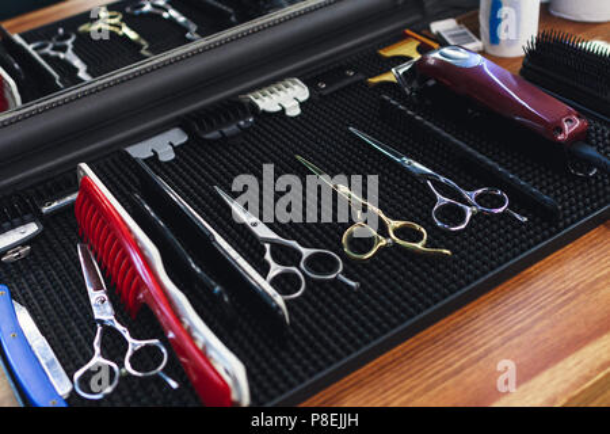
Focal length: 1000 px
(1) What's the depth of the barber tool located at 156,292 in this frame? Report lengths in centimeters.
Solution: 64.1 cm
